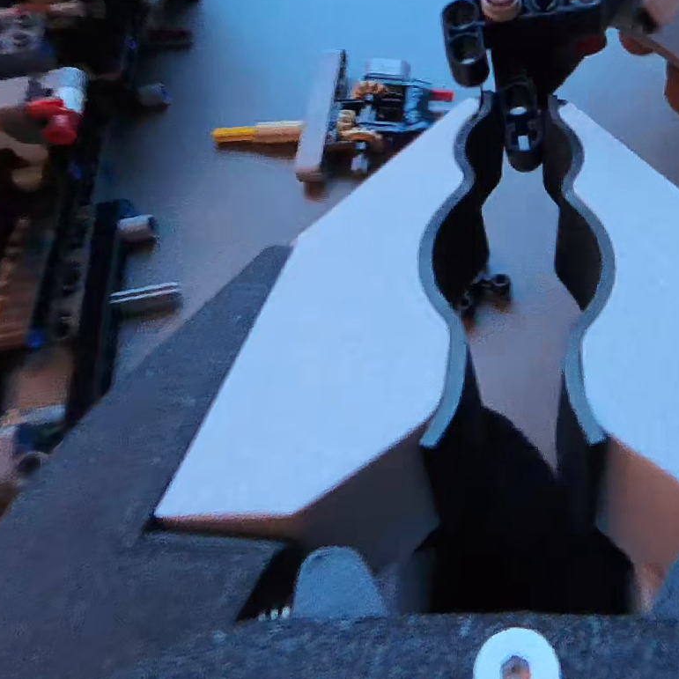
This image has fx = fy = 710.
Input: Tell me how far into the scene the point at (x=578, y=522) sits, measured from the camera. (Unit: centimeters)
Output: 17.6
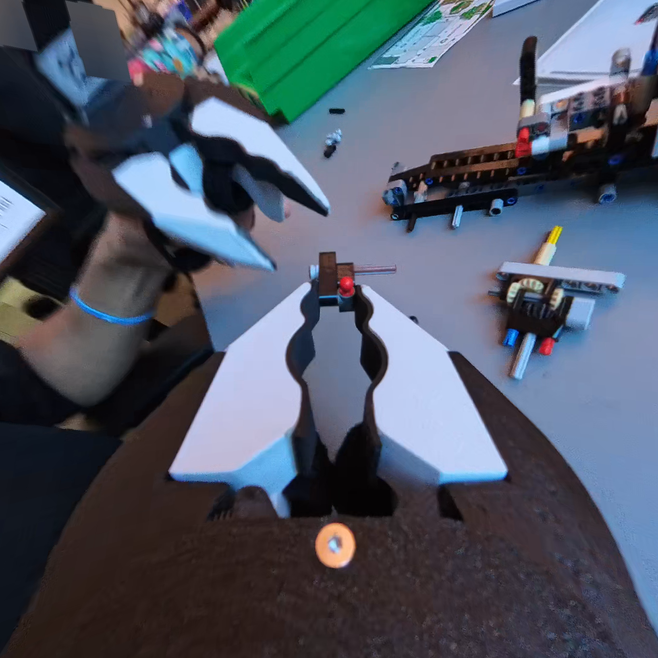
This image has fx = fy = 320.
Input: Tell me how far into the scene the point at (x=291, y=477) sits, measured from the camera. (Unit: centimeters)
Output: 7.7
